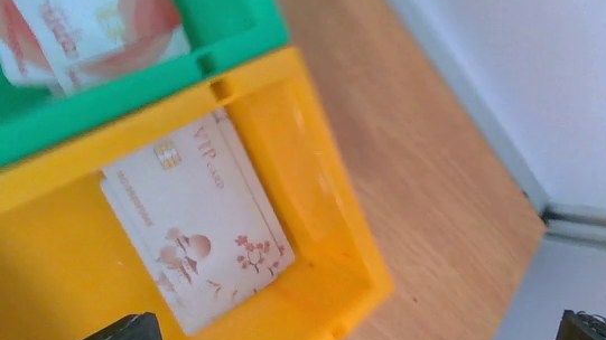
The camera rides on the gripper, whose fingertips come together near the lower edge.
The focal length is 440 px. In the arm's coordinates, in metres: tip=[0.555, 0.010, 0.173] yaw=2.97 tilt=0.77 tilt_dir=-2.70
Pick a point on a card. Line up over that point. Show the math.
Card: at (190, 195)
Spot straight below the gripper: (178, 247)
Gap right in the image ≈ 0.005 m
Gap up in the image ≈ 0.024 m
Image right, in the arm's axes = (cos(yaw), sin(yaw)) = (cos(2.97), sin(2.97)) = (-0.985, 0.171)
Image up, in the arm's axes = (-sin(yaw), cos(yaw)) = (-0.171, -0.985)
Move = gap right × image right + gap up × image up = 0.005 × (-0.985, 0.171) + 0.024 × (-0.171, -0.985) = (-0.009, -0.023) m
Goal = tip + move = (0.555, 0.010) + (-0.009, -0.023) = (0.546, -0.013) m
Length of the move = √((-0.009)² + (-0.023)²) = 0.025 m
Lined up to begin with (within 0.02 m)? 0.025 ≥ 0.02, so no
